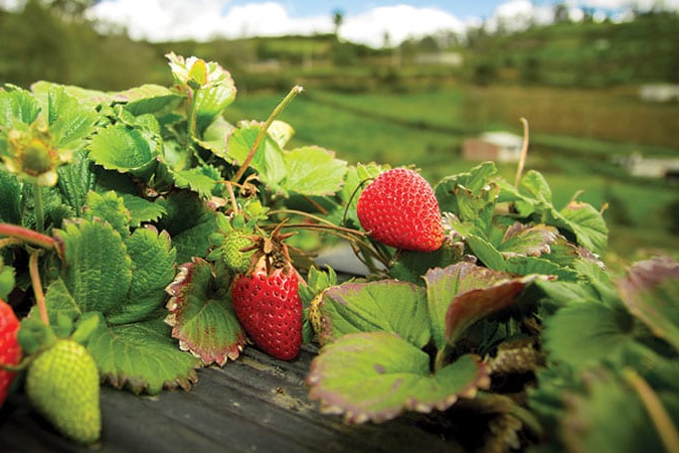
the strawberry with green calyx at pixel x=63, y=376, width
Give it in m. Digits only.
0.023
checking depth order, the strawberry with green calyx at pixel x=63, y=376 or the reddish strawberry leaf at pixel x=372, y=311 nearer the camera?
strawberry with green calyx
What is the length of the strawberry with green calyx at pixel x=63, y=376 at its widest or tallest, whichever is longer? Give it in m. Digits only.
0.041
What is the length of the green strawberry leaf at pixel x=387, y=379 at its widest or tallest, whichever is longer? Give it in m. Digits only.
0.058
